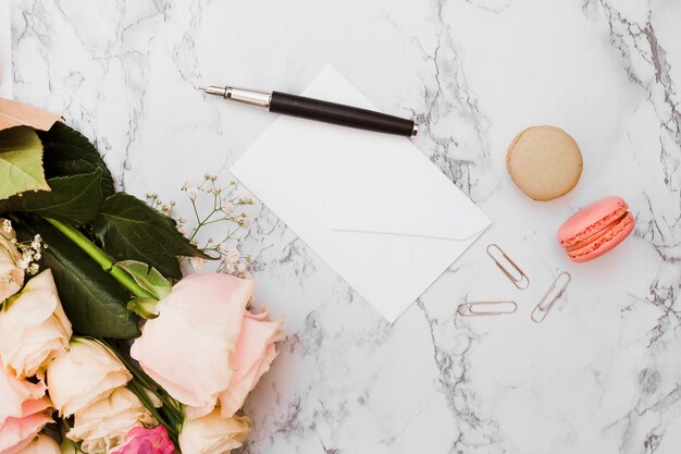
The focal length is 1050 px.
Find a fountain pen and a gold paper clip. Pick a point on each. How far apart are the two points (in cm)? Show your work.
Fountain pen: at (319, 110), depth ≈ 60.2 cm
Gold paper clip: at (486, 308), depth ≈ 61.5 cm
Gap across the image ≈ 15.1 cm
Depth gap = 61.5 - 60.2 = 1.3 cm
Straight-line distance = sqrt(gap across the image^2 + depth gap^2) = sqrt(15.1^2 + 1.3^2) = 15.2 cm
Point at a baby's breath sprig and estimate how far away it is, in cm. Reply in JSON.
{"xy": [213, 216], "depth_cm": 61.4}
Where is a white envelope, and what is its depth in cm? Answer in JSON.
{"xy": [362, 201], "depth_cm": 61.4}
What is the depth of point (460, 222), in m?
0.61
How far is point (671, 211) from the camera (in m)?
0.62
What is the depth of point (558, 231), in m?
0.61
